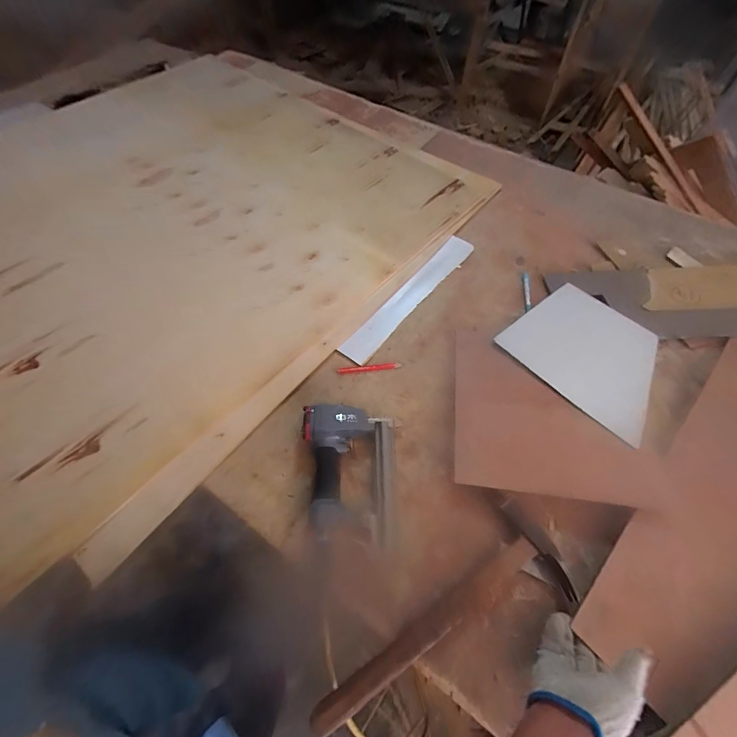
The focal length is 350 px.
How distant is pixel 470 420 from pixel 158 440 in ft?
1.79

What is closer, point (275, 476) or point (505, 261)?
point (275, 476)

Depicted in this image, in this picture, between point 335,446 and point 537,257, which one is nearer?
point 335,446

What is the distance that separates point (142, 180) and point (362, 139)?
67.3 centimetres

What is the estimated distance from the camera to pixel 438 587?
508 millimetres

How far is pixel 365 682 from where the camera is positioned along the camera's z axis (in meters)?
0.47

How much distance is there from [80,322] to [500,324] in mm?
880

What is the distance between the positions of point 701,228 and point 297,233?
39.60 inches

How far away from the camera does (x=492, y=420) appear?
0.61 metres

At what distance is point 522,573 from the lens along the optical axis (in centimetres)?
48.1

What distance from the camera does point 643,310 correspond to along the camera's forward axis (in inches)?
29.43

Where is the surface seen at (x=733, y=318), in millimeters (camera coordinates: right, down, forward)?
(755, -103, 734)

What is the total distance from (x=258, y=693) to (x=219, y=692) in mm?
49

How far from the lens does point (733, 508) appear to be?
0.54m

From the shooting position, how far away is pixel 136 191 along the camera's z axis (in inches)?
40.90

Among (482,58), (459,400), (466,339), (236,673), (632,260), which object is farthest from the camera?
(482,58)

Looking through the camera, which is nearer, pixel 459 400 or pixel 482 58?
pixel 459 400

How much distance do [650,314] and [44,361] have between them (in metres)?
1.23

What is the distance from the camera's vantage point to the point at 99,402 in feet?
2.20

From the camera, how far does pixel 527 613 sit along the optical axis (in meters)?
0.46

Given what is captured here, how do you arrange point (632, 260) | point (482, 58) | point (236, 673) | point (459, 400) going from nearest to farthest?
point (236, 673), point (459, 400), point (632, 260), point (482, 58)

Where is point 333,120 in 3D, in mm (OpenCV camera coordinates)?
(-106, -762, 1088)

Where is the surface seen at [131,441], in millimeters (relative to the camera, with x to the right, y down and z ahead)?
(-413, 127, 617)
